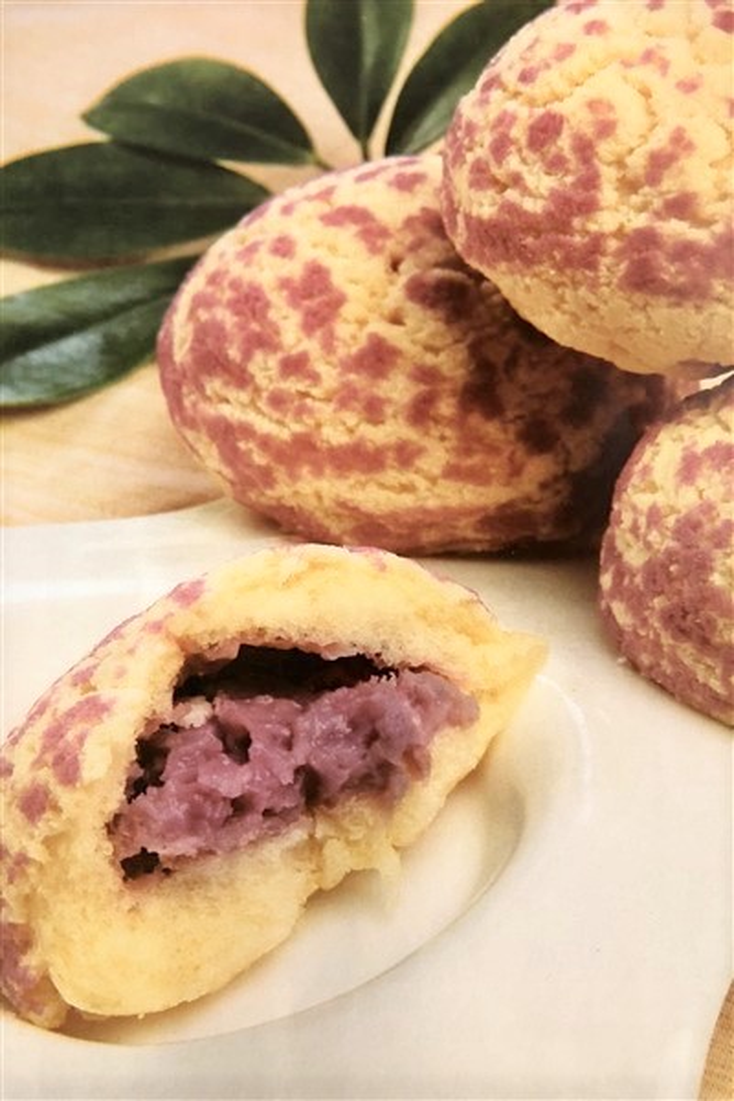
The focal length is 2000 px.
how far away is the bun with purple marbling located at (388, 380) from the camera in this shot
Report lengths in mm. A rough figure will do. Close to 342 mm.
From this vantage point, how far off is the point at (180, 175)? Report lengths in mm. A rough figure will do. Somewhere near 353 mm.
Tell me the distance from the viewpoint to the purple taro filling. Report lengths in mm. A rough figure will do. 293 mm from the camera.
